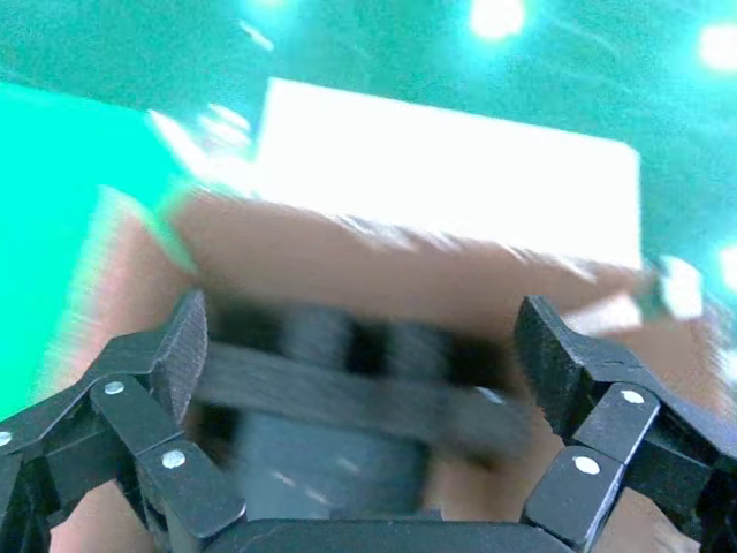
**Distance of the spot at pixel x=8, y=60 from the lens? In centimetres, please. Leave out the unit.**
42.1

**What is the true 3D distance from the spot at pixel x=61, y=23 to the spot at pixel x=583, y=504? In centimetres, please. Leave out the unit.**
53.9

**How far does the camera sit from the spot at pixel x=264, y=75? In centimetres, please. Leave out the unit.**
44.3

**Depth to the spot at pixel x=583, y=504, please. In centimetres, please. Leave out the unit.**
7.5

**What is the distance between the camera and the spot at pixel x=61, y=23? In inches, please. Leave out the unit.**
17.0

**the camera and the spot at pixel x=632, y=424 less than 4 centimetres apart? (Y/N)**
N.

